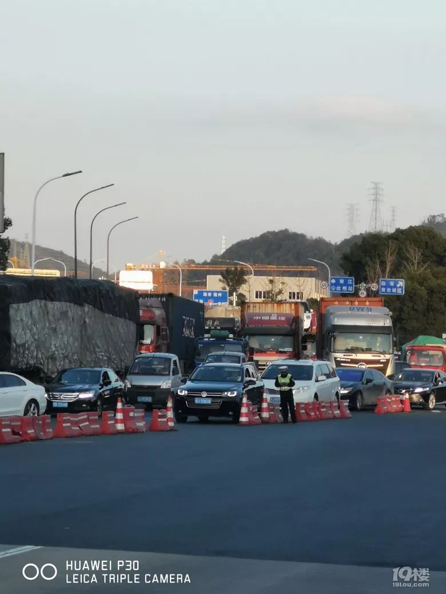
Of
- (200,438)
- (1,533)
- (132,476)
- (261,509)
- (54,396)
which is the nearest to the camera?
(1,533)

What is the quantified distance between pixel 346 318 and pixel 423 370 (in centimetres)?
616

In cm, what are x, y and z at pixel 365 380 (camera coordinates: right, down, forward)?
(479, 279, 3866)

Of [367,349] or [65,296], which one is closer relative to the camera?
[65,296]

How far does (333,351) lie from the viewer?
4769cm

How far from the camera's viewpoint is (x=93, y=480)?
599 inches

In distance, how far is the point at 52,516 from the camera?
11.7 meters

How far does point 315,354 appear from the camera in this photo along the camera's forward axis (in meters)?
57.8

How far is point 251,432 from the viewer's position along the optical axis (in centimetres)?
2625

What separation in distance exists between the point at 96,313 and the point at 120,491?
25969 millimetres

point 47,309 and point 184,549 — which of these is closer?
point 184,549

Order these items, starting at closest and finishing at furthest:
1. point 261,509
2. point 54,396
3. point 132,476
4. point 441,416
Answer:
point 261,509, point 132,476, point 54,396, point 441,416

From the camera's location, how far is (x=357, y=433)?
26.5 meters

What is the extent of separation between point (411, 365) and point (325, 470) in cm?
3888

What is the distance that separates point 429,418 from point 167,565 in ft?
85.6

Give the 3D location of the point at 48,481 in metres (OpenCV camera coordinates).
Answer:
(-2.27, 2.42, 15.04)

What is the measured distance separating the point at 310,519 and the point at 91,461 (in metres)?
6.91

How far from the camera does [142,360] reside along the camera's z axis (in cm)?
3653

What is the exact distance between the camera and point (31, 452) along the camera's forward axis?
19938mm

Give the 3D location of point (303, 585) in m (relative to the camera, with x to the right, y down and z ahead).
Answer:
(0.58, 2.08, 8.30)

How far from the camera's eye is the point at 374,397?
39.4 m

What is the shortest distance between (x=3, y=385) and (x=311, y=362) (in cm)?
1153

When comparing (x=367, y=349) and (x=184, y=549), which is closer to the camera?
(x=184, y=549)
